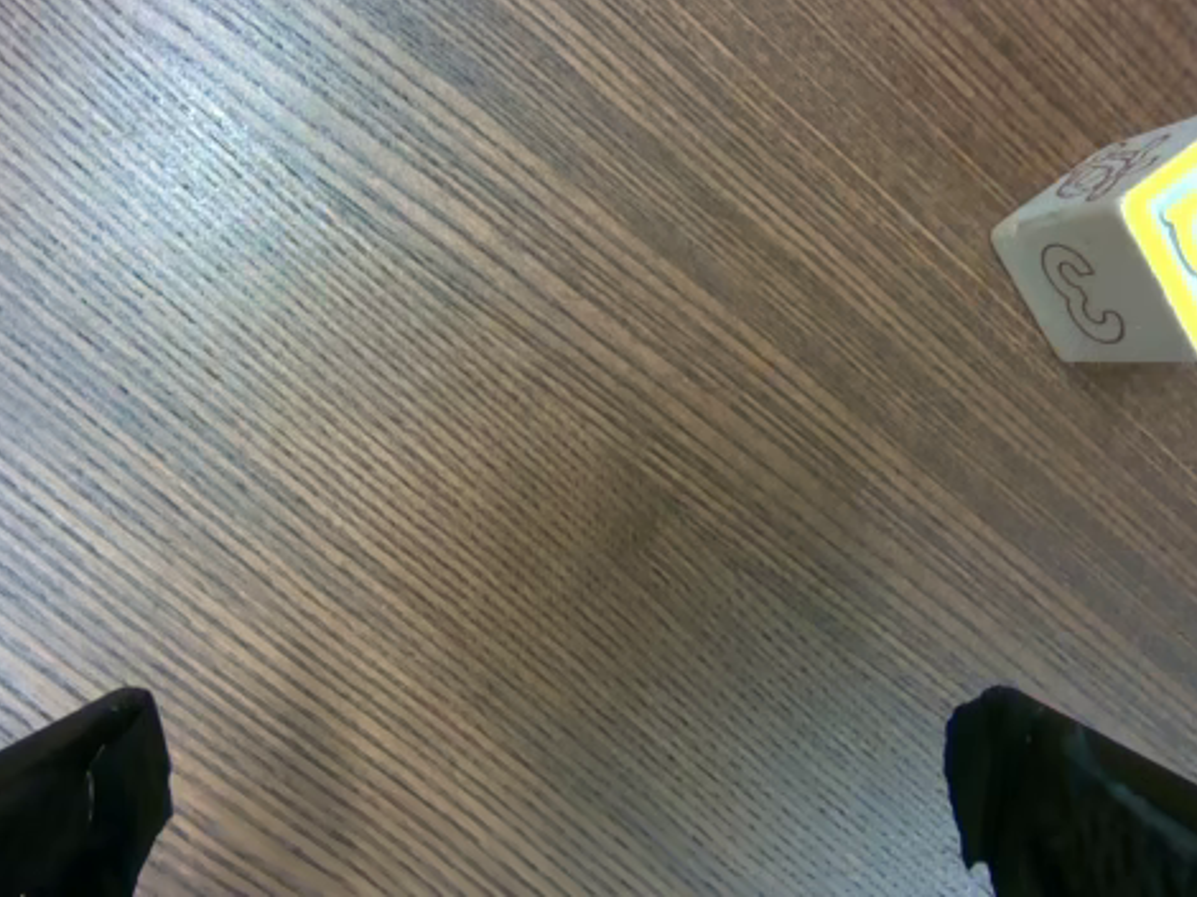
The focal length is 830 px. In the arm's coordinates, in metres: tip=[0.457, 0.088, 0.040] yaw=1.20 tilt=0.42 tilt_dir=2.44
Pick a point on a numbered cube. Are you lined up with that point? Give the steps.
Numbered cube: pixel (1172, 238)
Where the gripper would land: (525, 610)
Error right in the picture ~ 0.097 m
Error up in the picture ~ 0.065 m
Picture right, in the arm's axes = (cos(yaw), sin(yaw)) = (cos(1.20), sin(1.20)) = (0.362, 0.932)
Picture up, in the arm's axes = (-sin(yaw), cos(yaw)) = (-0.932, 0.362)
Move = error right * picture right + error up * picture up = 0.097 * (0.362, 0.932) + 0.065 * (-0.932, 0.362) = (-0.025, 0.114) m
New position = tip + move = (0.457, 0.088) + (-0.025, 0.114) = (0.432, 0.202) m
Distance to move = sqrt((-0.025)**2 + 0.114**2) = 0.117 m
Lined up (within 0.02 m)? 0.117 >= 0.02, so no
